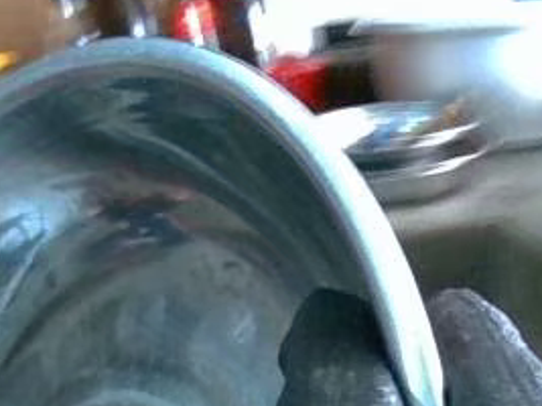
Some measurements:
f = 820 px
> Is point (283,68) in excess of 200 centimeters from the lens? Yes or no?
No.
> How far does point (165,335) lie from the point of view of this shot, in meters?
0.148 meters.
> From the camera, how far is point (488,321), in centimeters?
8.1 centimeters.
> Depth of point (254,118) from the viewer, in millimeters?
102 millimeters.
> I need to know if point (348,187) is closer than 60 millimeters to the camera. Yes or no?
No.
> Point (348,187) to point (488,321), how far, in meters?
0.020 meters.
